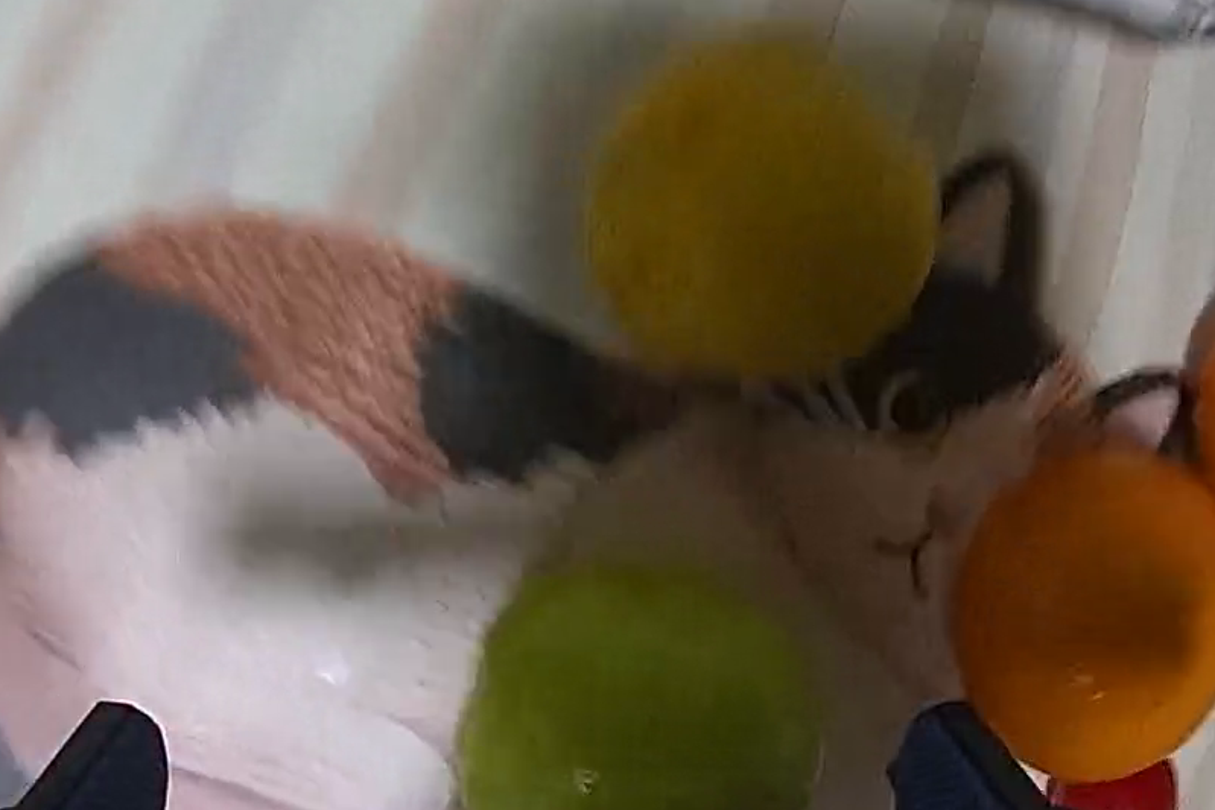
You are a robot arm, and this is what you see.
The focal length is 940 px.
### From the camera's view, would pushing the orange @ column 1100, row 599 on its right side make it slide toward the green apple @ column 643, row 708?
yes

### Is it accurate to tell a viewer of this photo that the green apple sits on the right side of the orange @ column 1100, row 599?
no

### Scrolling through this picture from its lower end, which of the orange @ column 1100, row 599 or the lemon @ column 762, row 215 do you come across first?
the orange

